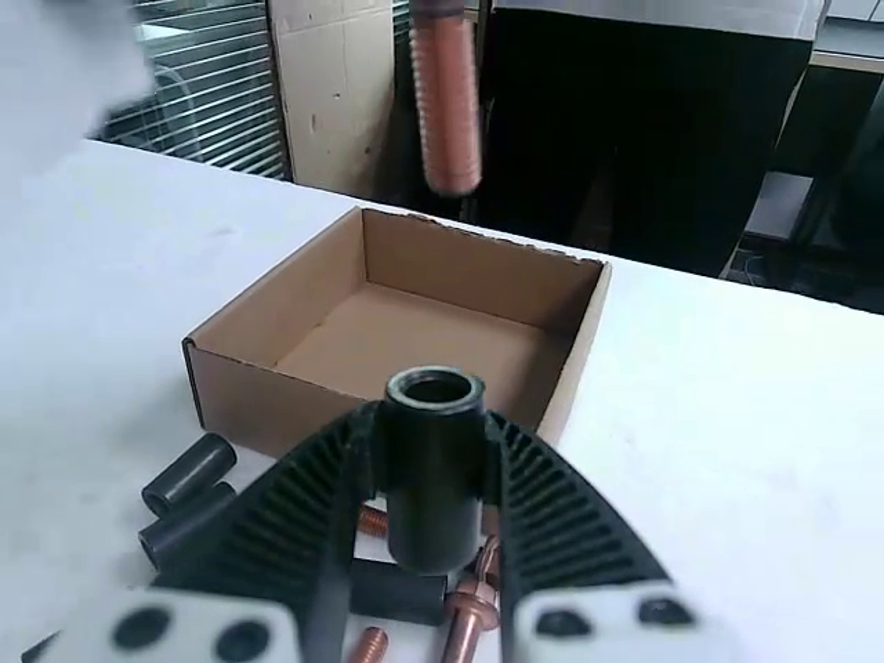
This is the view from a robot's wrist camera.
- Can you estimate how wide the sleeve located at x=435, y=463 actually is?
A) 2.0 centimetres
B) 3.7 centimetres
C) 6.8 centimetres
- A
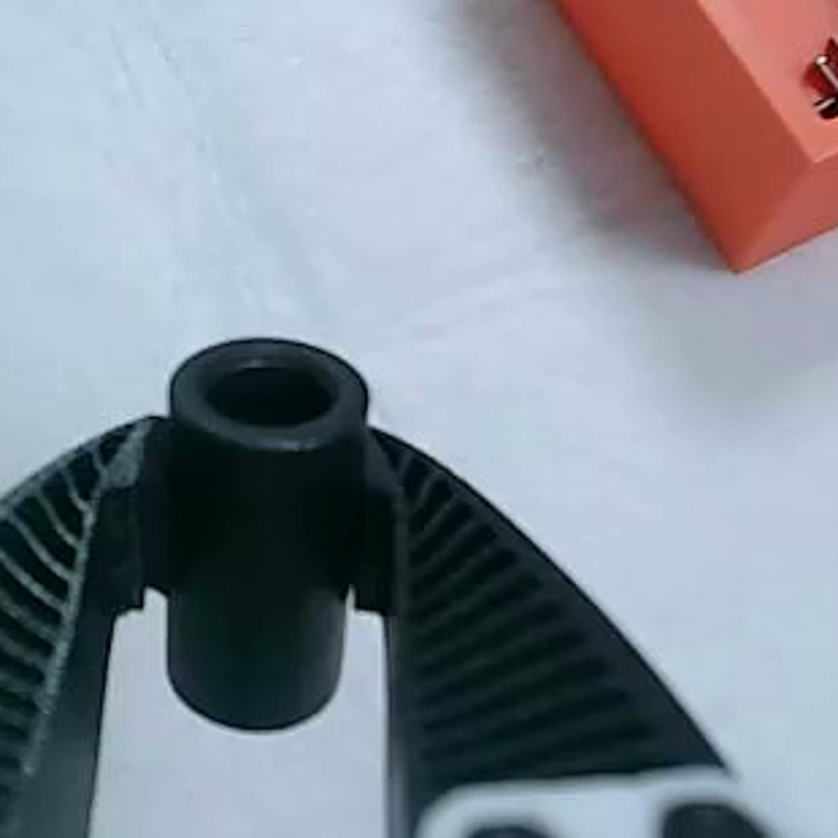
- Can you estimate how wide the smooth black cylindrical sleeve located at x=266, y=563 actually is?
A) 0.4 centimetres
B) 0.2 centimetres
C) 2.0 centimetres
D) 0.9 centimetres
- C
